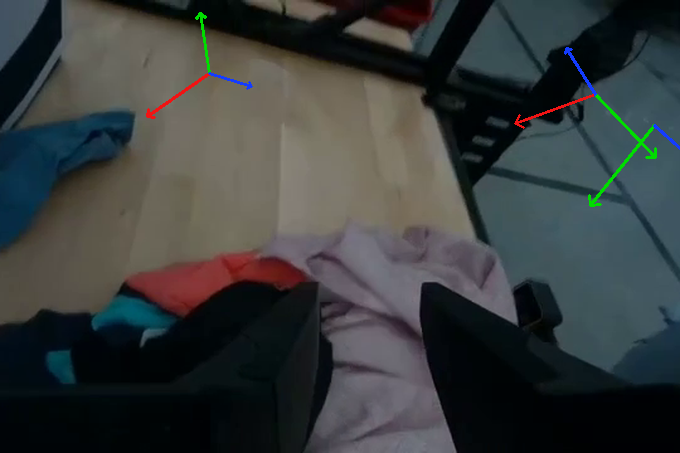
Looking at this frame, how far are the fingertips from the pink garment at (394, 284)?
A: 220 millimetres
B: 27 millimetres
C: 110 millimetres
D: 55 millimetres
A
